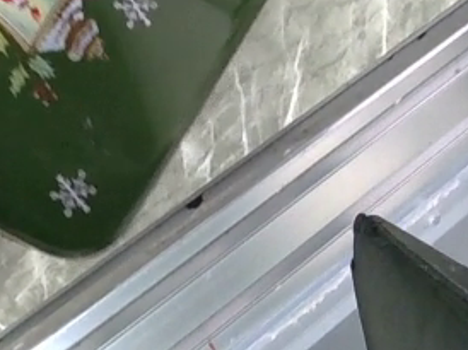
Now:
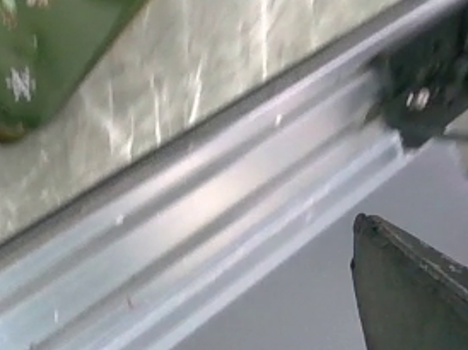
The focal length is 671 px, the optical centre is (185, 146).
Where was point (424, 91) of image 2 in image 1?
out of view
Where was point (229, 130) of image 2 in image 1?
[337, 126]
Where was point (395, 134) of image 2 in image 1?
out of view
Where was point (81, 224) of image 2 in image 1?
[149, 266]
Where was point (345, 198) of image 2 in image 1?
out of view
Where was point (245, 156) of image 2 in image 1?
[355, 155]
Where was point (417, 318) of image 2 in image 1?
on the gripper
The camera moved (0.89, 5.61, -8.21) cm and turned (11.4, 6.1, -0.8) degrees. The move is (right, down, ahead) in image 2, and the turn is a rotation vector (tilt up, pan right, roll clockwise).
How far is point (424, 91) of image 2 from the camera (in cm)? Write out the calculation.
In image 1: out of view, so can't triangulate
Depth by eye ≈ 42.1 cm
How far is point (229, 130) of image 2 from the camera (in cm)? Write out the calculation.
In image 1: (337, 126)
Lens distortion: small
With the camera's turn undone = (337, 126) rotated by (-11.4, -6.1, 0.8) degrees = (264, 262)
Shift in y = 262 - 130 = 132 px
Pixels from centre = 262 - 146 = 116 px
Depth = (focal length · move down - pixels from centre · move ahead) / shift = (671 · 5.61 - 116 · (-8.21)) / 132 = (3764.31 - (-952.36)) / 132 = 4716.67 / 132 = 35.7 cm
